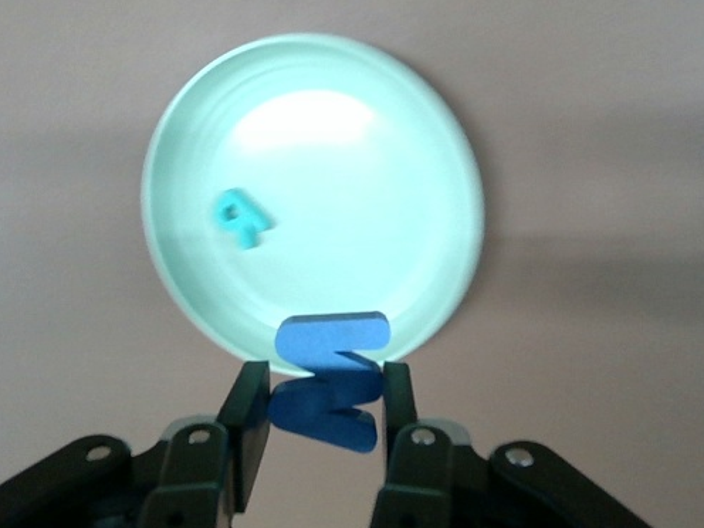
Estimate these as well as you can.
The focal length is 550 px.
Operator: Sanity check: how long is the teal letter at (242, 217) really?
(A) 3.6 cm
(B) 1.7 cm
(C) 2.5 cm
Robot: A
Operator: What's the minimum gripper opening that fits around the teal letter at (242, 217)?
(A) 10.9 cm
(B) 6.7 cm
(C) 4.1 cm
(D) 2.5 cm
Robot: D
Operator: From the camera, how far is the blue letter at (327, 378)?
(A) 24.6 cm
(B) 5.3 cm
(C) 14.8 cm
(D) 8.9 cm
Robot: C
